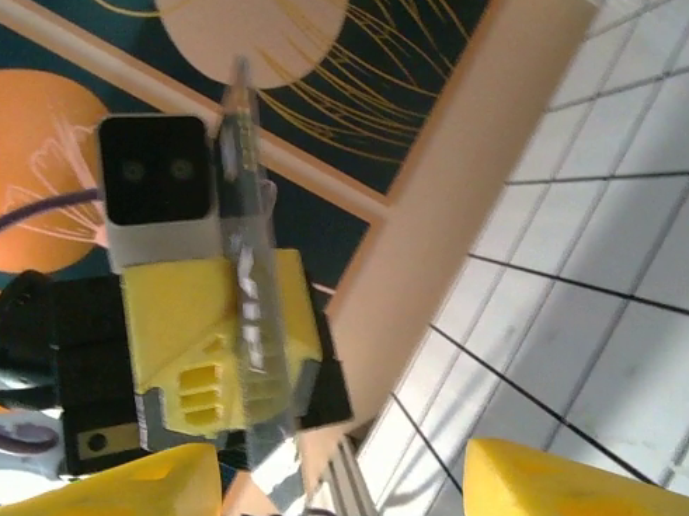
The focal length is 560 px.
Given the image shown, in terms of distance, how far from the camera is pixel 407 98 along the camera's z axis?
2.486ft

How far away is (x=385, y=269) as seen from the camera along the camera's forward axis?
77.4 centimetres

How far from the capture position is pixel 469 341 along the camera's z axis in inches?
23.03

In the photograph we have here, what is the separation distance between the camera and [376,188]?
2.503ft

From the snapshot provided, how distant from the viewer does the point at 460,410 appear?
53.4 centimetres

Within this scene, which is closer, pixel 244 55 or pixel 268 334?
pixel 268 334

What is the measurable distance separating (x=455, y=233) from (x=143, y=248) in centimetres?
62.3

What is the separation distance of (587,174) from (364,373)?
1.323 feet

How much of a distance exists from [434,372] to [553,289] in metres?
0.188

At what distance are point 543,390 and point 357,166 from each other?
0.417m

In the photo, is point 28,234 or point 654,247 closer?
point 654,247

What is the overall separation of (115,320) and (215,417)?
6.1 centimetres

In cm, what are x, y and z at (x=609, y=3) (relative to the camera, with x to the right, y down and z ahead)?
(31.8, -30.6, 67.4)

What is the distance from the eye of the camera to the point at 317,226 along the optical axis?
75.7 cm

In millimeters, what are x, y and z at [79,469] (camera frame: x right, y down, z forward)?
(-89, 71, 181)

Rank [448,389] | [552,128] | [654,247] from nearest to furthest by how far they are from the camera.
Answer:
[654,247], [448,389], [552,128]

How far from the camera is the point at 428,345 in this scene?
2.227 ft

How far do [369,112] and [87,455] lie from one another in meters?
0.640

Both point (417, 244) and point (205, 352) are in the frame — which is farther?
point (417, 244)

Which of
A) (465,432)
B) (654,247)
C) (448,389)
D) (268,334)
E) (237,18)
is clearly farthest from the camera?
(237,18)

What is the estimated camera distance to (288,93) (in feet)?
2.411

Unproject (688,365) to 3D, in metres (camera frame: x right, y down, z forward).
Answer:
(0.201, 0.063, 0.327)

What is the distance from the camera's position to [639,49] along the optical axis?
1.830 feet
